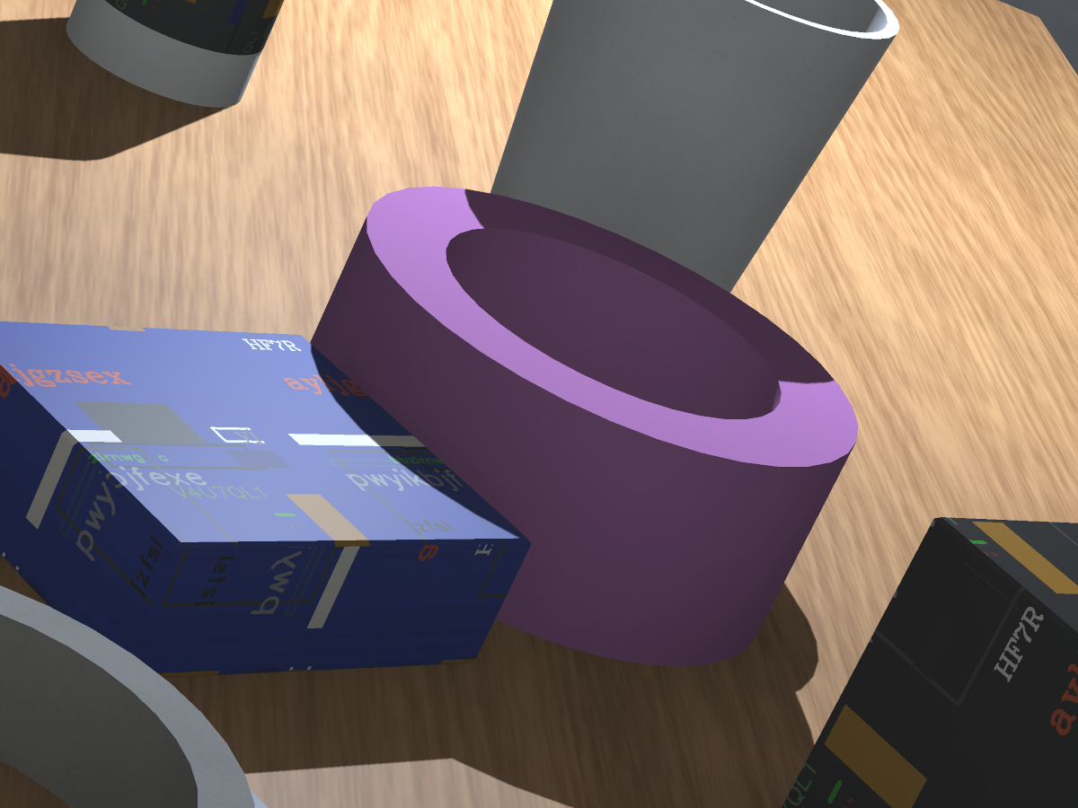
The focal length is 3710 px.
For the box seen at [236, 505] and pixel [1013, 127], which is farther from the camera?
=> pixel [1013, 127]
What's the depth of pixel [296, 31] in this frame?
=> ~1.02 meters
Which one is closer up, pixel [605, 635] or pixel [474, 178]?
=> pixel [605, 635]
